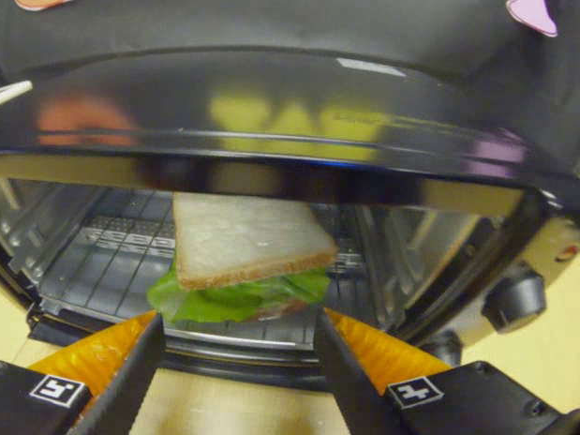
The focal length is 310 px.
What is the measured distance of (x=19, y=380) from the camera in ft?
0.18

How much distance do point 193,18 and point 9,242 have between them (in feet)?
1.53

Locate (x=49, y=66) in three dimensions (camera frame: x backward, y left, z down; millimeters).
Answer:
(-374, 455, -337)

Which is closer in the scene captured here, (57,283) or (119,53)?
(57,283)

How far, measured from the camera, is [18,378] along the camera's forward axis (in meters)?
0.05

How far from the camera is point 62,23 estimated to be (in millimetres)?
323

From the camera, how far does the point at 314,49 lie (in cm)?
42.8

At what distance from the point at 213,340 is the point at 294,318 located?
0.06 m

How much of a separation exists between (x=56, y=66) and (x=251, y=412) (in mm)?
671

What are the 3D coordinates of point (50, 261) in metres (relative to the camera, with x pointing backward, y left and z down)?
(-0.181, 0.186, 0.043)

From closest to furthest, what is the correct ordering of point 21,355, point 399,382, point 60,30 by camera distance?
point 399,382
point 21,355
point 60,30

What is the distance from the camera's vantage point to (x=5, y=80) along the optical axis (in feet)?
1.19

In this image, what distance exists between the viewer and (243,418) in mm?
158

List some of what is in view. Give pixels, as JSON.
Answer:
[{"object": "control knob", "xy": [514, 298]}, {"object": "wire rack", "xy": [104, 275]}, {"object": "sandwich", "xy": [245, 256]}, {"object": "electric oven", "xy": [254, 139]}]

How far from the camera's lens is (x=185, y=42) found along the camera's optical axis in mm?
402

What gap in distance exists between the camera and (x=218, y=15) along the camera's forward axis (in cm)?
37.9

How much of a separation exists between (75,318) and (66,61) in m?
0.54

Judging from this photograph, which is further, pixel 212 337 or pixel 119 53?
pixel 119 53
